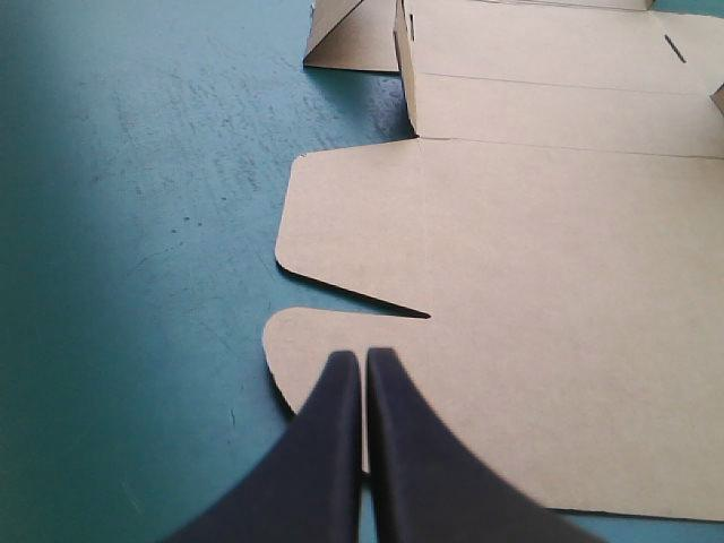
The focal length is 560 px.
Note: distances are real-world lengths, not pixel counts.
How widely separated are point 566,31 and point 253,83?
13.55 inches

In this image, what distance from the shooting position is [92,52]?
1.602 ft

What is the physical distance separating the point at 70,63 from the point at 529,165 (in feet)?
1.270

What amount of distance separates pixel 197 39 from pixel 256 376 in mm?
354

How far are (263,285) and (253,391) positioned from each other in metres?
0.070

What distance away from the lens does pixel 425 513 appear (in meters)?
0.063

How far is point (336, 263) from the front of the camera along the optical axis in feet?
1.159

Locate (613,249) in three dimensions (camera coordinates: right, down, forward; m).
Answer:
(0.175, 0.004, 0.386)

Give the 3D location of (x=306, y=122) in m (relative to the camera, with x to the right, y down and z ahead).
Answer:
(-0.042, -0.097, 0.451)

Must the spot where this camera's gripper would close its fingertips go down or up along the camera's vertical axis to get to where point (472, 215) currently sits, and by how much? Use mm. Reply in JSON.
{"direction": "up", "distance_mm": 51}

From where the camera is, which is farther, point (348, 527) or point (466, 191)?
point (466, 191)

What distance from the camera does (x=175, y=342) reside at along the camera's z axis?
0.308 metres

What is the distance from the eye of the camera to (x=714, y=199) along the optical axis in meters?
0.434

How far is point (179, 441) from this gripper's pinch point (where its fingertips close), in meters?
0.187

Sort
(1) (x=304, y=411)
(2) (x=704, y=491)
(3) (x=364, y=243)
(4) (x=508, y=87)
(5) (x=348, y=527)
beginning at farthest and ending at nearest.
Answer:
(4) (x=508, y=87) → (3) (x=364, y=243) → (2) (x=704, y=491) → (1) (x=304, y=411) → (5) (x=348, y=527)

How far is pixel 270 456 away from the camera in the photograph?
0.078m

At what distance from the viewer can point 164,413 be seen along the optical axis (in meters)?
0.281

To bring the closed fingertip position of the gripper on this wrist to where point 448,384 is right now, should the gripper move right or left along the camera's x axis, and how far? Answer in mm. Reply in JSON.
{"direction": "right", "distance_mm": 48}

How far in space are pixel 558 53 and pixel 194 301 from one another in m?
0.440

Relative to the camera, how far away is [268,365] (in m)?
0.300

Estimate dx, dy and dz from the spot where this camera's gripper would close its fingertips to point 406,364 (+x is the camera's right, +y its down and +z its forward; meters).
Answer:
(0.025, 0.035, 0.186)

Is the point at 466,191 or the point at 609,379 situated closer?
the point at 609,379

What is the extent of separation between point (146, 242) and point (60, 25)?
0.290 metres

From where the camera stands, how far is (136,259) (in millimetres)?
343

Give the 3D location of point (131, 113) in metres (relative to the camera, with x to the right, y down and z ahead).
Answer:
(-0.175, -0.101, 0.437)

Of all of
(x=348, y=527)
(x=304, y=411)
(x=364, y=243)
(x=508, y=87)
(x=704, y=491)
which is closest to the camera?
(x=348, y=527)

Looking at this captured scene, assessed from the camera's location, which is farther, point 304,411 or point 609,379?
point 609,379
